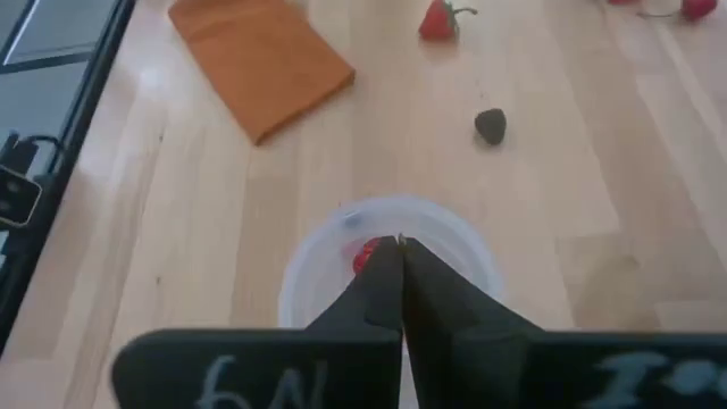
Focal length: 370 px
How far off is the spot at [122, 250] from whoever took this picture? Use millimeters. 305 mm
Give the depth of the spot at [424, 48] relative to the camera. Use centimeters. 35.4 cm
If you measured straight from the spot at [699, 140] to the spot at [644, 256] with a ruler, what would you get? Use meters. 0.106 m
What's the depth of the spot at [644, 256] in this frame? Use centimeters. 24.0 cm
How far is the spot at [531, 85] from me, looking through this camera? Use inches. 12.4 in
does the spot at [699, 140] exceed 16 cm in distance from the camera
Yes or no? yes
